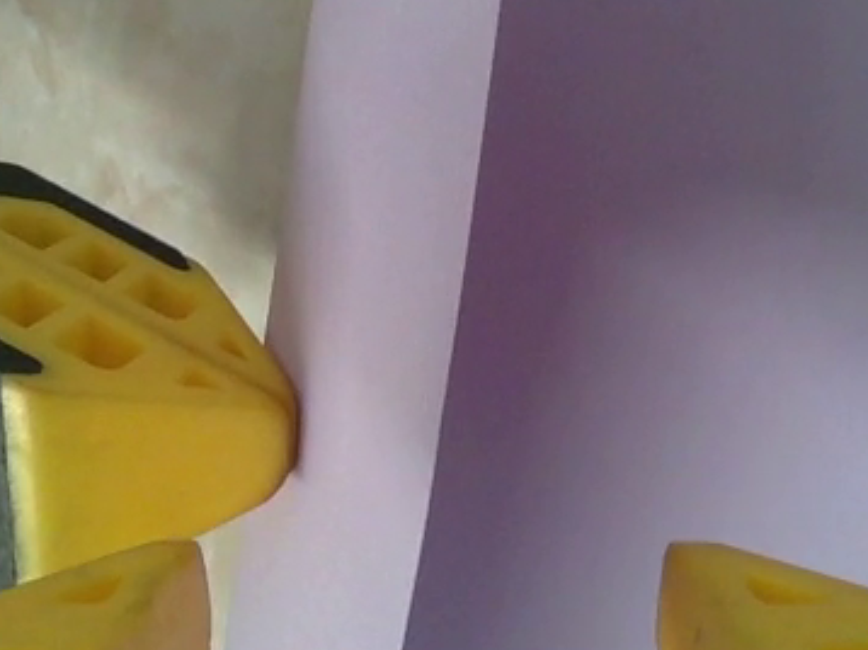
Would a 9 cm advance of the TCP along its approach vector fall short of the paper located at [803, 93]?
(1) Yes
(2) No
(2) No
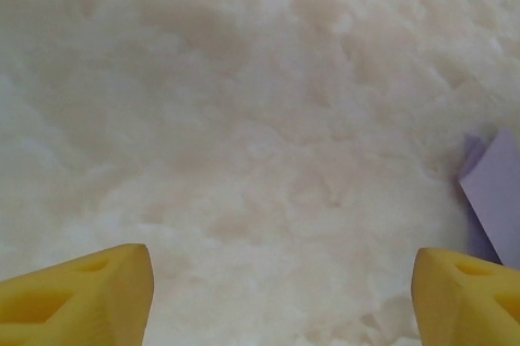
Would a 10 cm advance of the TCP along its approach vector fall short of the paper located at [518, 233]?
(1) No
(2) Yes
(2) Yes
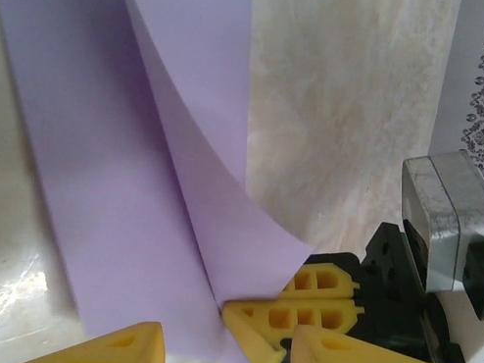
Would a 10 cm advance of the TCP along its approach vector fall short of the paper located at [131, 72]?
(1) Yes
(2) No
(2) No
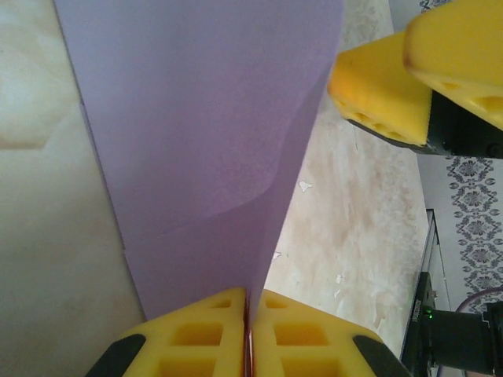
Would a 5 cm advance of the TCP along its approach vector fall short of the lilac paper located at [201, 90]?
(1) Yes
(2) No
(2) No
